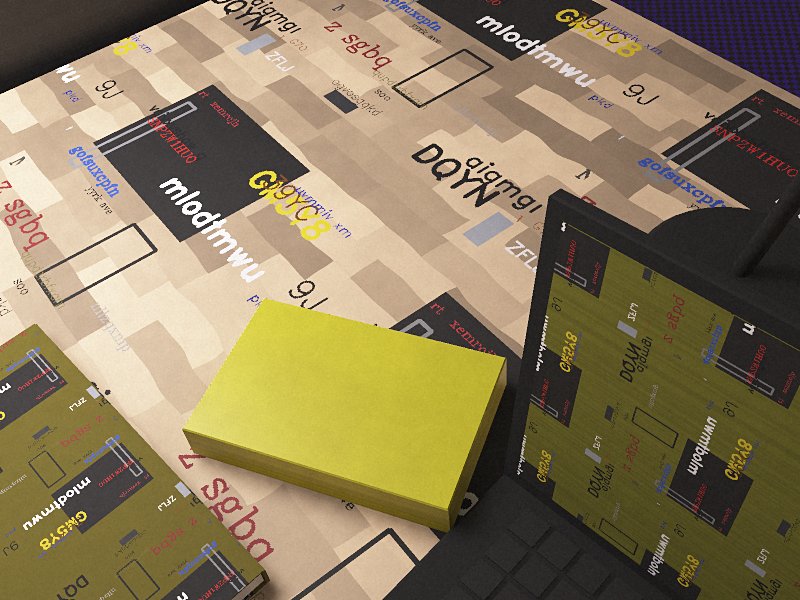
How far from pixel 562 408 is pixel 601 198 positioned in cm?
26.1

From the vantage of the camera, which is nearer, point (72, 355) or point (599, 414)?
point (599, 414)

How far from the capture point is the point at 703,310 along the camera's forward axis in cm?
33.8

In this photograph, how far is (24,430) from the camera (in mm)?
539

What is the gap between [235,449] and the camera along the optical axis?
1.665 feet

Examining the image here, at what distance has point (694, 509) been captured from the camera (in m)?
0.395

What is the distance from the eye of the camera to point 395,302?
1.965 ft

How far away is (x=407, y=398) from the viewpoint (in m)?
0.514

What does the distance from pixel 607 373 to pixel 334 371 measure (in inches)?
7.48

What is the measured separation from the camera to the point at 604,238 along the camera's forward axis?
0.357 m

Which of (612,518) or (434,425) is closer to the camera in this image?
(612,518)

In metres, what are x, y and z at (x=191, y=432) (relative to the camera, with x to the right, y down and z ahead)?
(-0.119, 0.076, 0.513)

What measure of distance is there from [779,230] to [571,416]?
0.648ft

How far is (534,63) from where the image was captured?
761 millimetres

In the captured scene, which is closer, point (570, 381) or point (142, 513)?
point (570, 381)

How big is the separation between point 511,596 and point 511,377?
145 mm

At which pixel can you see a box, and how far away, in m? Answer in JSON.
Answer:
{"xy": [352, 411], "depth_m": 0.511}

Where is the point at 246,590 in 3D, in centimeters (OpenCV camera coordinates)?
(-8.1, 15.2, 47.0)
